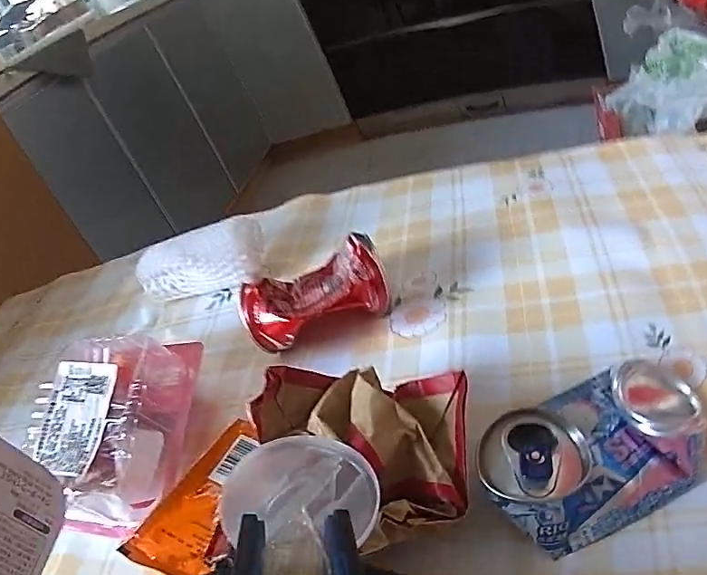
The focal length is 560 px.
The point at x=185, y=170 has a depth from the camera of 149.5 centimeters.
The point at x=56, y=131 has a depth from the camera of 105.2 centimeters.
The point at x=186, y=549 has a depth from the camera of 27.4 centimeters.
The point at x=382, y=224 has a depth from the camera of 48.8 centimeters.
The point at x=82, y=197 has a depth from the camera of 111.1 centimeters.
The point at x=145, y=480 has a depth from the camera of 30.2 centimeters.
